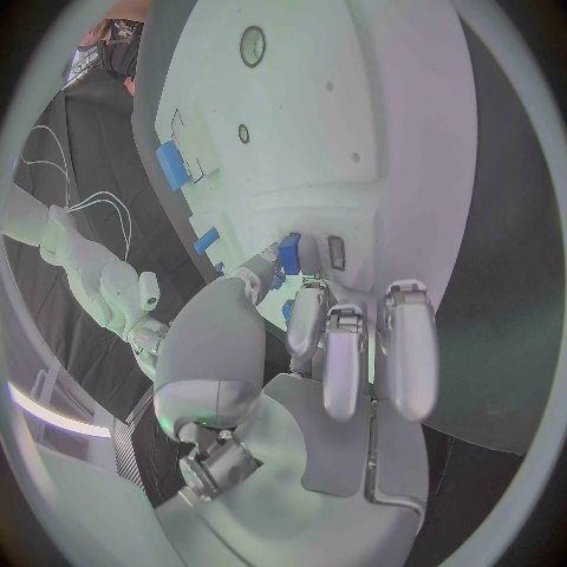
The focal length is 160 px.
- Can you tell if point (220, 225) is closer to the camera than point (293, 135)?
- Nope.
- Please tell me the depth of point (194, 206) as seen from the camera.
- 24.6 centimeters.
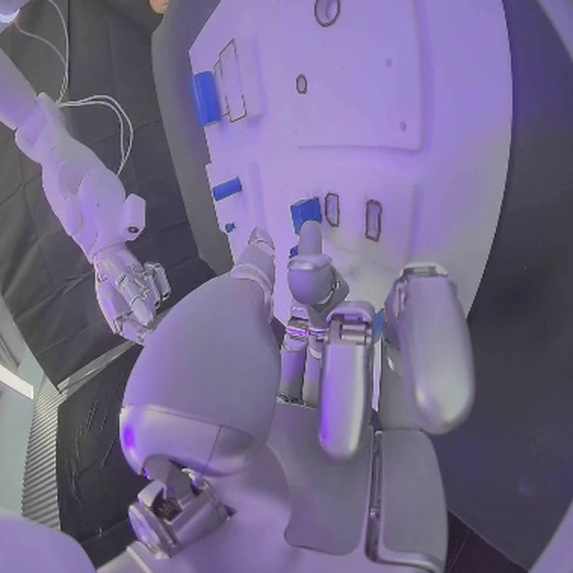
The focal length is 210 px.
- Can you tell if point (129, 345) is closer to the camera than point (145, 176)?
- Nope.
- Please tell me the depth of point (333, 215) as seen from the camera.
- 15.7 centimeters.
